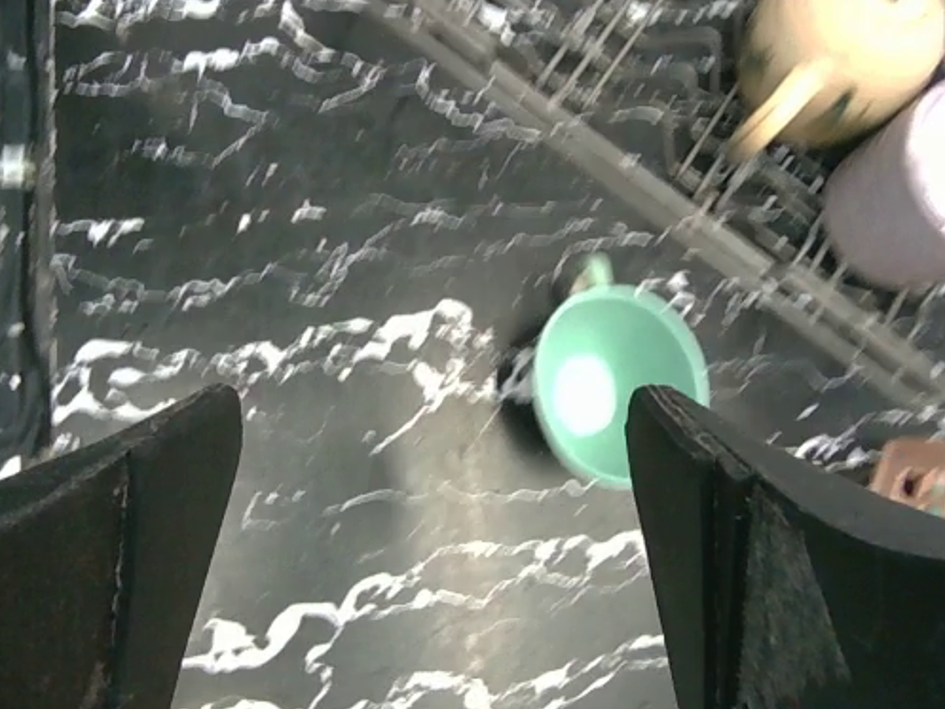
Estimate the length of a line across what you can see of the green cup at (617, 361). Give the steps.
Actual span ~ 9.0 cm
Opposite edges: (547, 438), (668, 308)
Span in the image = sqrt((668 - 547)**2 + (438 - 308)**2) = 178 px
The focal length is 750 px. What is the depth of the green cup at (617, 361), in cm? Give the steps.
Depth = focal length * actual span / span in the image = 750 * 9.0 / 178 = 37.9 cm
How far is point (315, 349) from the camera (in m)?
0.40
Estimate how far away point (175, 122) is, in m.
0.41
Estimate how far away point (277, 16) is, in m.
0.43
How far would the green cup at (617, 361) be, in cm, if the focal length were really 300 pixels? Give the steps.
Depth = focal length * actual span / span in the image = 300 * 9.0 / 178 = 15.2 cm
